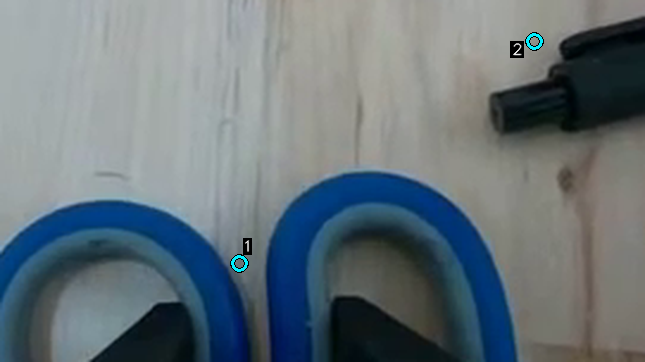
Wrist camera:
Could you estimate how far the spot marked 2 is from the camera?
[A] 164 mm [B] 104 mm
B
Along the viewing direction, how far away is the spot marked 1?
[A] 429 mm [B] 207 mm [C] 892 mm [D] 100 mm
D
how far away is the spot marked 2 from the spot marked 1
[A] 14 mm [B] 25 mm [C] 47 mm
C
